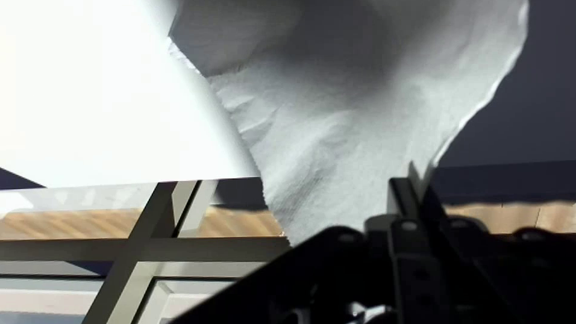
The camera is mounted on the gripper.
* **the point at [415, 267] or the point at [53, 143] in front:** The point at [415, 267]
* **the point at [126, 65] or the point at [479, 229] in front:** The point at [479, 229]
* **the point at [136, 25] or the point at [207, 249] in front:** The point at [136, 25]
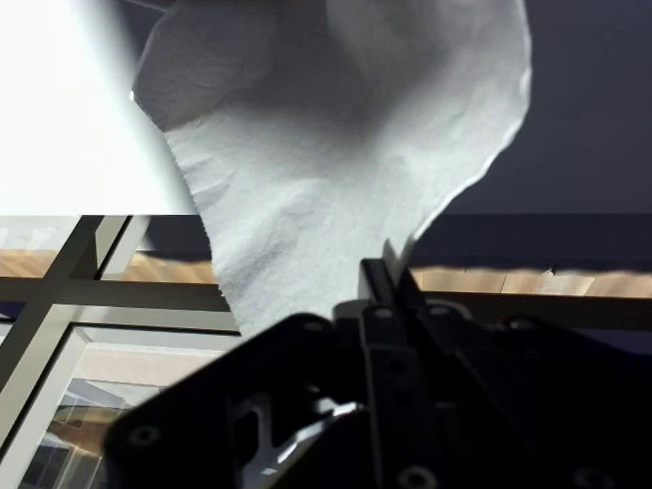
* **the point at [136, 41] or the point at [128, 232] in front:** The point at [136, 41]
* **the point at [456, 337] or the point at [43, 94] in front:** The point at [456, 337]
* **the point at [86, 342] or the point at [122, 106] in front:** The point at [122, 106]
